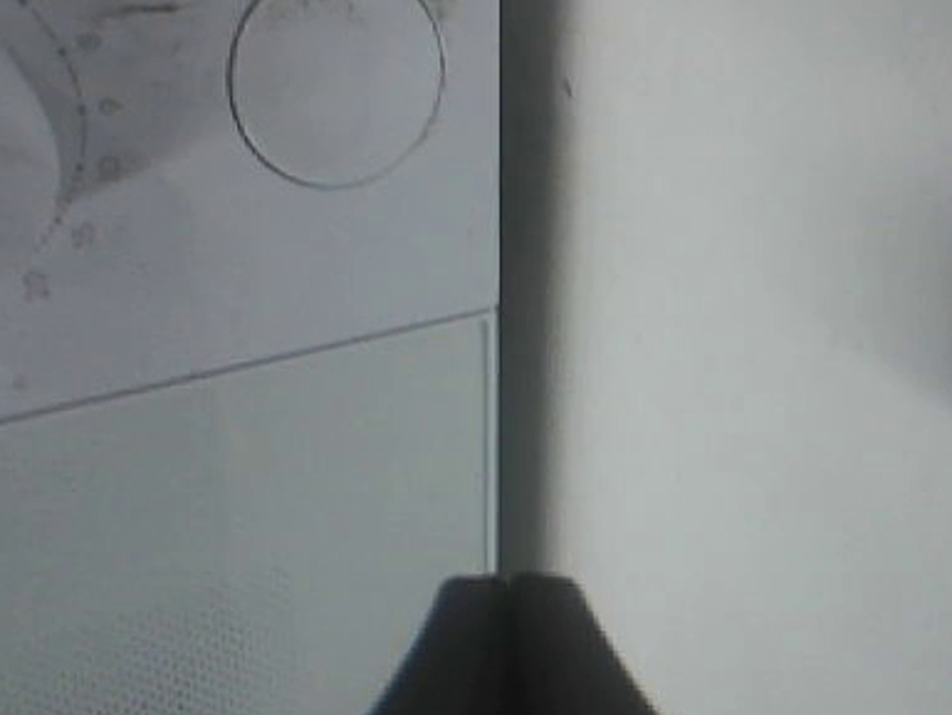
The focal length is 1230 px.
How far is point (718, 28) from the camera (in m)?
0.182
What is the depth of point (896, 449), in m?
0.166
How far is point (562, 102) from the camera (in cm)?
22.5
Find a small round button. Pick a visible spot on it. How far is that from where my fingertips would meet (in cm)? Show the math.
Where the fingertips would meet: at (508, 669), depth ≈ 12.0 cm
Small round button: at (340, 65), depth ≈ 19.4 cm
Ahead = object depth − fingertip depth = 19.4 − 12.0 = 7.4 cm
Right of the fingertips ≈ -2.6 cm
Down from the fingertips ≈ -7.5 cm
Straight-line distance = √(ahead² + right² + down²) = √(7.4² + (-2.6)² + (-7.5)²) = 10.9 cm
